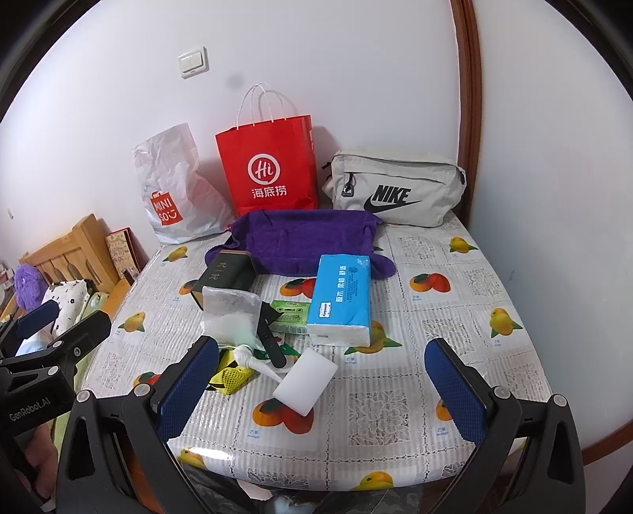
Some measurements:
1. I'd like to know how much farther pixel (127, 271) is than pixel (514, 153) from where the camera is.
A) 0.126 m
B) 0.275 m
B)
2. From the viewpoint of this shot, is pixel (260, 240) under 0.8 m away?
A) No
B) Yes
B)
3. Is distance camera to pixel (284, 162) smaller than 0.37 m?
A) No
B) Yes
A)
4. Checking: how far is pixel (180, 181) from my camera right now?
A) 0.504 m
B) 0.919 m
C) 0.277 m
A)
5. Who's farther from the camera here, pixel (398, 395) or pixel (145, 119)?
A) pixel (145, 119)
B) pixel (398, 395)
A)
